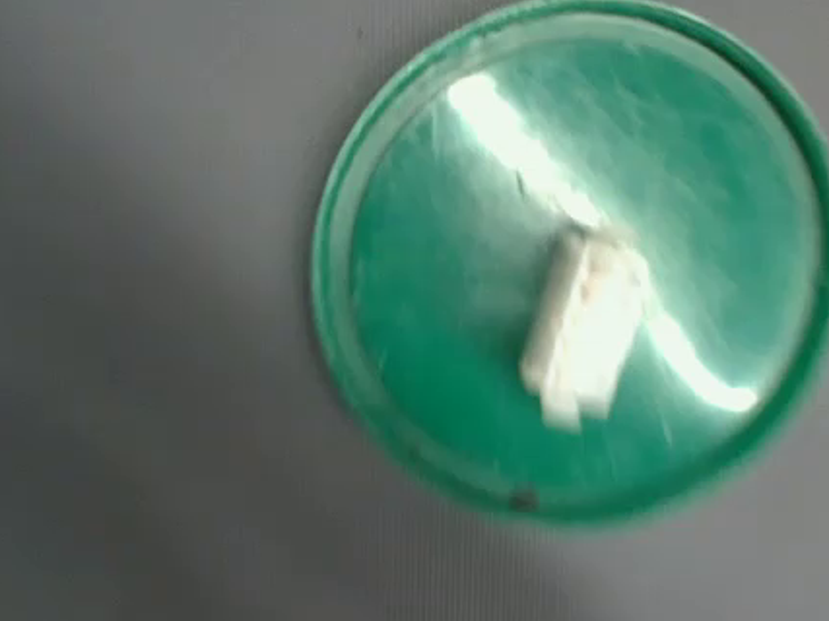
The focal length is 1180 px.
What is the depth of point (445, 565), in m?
0.214
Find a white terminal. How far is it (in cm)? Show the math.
Position in the image: (583, 328)
Endpoints: (536, 315), (632, 345)
Span in the image = sqrt((632 - 536)**2 + (345 - 315)**2) = 101 px
Actual span ~ 1.7 cm
Depth = focal length * actual span / span in the image = 1180 * 1.7 / 101 = 19.9 cm
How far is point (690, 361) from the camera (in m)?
0.211
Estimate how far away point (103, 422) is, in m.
0.199
